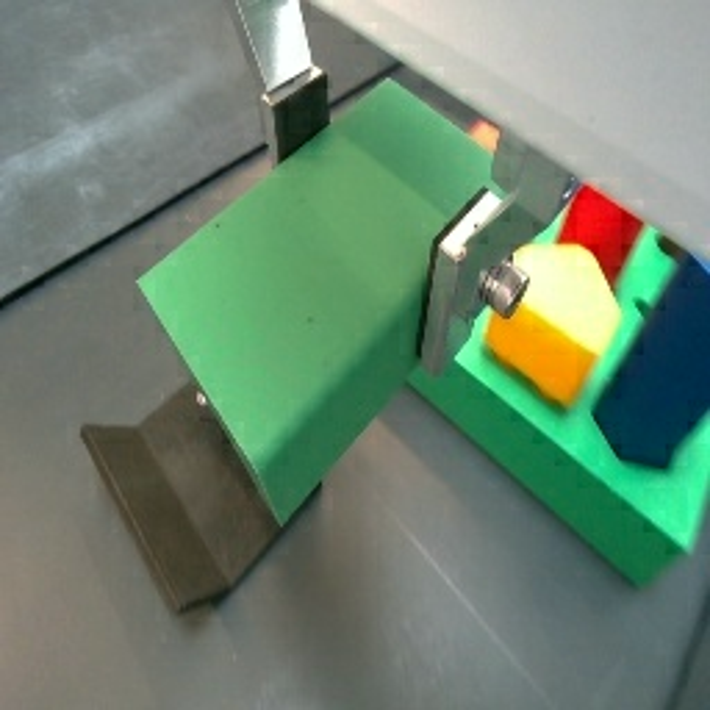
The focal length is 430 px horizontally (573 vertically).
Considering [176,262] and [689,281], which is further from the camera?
[689,281]

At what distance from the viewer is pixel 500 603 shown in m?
0.267

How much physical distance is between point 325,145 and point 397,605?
0.212m

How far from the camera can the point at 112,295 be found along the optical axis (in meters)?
0.388

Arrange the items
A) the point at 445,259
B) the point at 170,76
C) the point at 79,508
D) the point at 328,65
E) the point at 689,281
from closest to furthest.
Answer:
the point at 445,259 < the point at 689,281 < the point at 79,508 < the point at 170,76 < the point at 328,65

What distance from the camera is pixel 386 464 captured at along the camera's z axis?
1.024 ft

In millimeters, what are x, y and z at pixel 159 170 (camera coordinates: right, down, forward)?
(-192, -142, 442)

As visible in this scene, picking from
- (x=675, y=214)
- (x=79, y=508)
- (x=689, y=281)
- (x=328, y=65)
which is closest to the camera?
(x=675, y=214)

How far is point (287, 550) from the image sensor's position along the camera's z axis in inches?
11.07

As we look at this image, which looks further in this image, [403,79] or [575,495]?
[403,79]

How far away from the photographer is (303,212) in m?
0.130

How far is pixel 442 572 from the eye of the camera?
0.276 meters

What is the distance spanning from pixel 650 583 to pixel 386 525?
0.169m

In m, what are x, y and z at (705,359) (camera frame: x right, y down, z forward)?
(0.171, 0.001, 0.204)

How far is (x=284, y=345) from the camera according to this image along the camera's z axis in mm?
111

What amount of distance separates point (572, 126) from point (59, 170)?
1.516ft

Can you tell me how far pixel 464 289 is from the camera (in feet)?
0.370

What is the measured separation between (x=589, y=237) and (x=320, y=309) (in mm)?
252

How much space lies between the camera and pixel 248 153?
0.492 metres

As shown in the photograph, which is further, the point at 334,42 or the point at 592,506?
the point at 334,42

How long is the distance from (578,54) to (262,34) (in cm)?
9.9

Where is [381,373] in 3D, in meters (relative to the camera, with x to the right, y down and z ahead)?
(0.010, 0.004, 0.125)

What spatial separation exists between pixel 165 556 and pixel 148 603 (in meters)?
0.037
